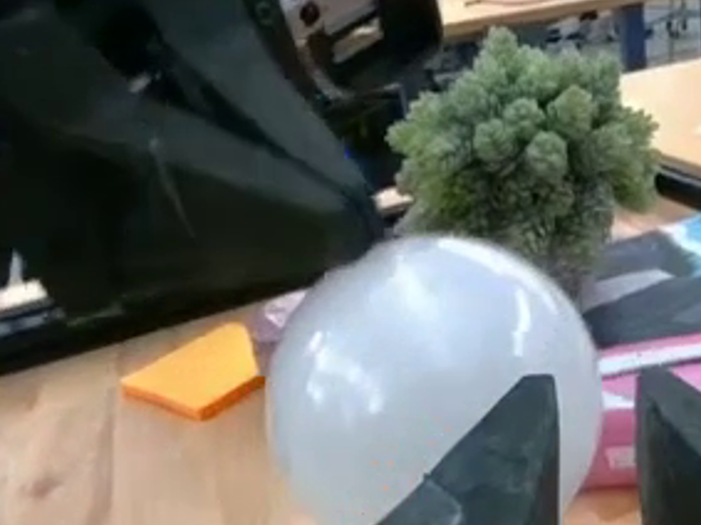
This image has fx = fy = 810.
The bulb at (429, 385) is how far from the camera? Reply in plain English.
12.3 cm, roughly.
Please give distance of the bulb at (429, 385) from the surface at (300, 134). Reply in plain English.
Roughly 5.5 cm in a straight line.
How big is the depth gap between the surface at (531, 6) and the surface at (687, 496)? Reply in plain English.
I'd say 196.5 cm.
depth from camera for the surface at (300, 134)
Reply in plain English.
15.2 cm from the camera.
